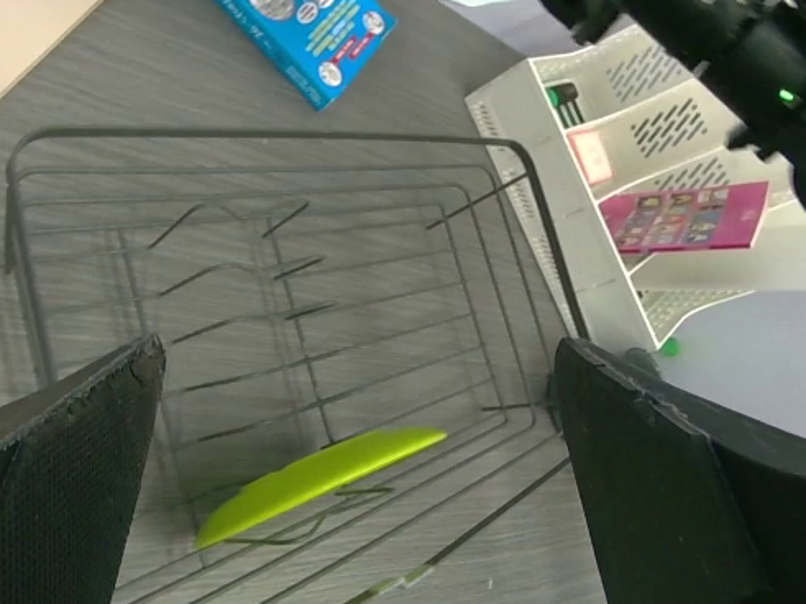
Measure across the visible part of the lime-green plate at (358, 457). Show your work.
Actual span ≈ 12.0 cm
Opposite edges: (202, 527), (418, 428)
Span in pixels = √((418 - 202)² + (527 - 428)²) = 238 px
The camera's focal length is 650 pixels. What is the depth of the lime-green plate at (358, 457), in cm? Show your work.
Distance = focal length × actual span / span in pixels = 650 × 12.0 / 238 = 32.8 cm
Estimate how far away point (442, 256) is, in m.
0.609
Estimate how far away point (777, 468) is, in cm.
7.3
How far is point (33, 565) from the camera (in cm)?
9.0
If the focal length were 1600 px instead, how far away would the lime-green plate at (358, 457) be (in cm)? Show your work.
Distance = focal length × actual span / span in pixels = 1600 × 12.0 / 238 = 80.7 cm
